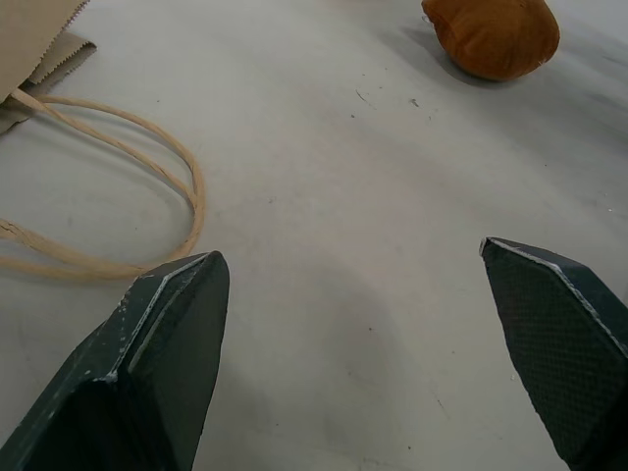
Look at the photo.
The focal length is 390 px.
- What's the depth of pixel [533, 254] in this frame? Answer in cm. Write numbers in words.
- Eight centimetres
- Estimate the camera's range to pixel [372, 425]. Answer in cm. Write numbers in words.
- Twelve centimetres
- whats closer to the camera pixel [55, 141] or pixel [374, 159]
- Pixel [55, 141]
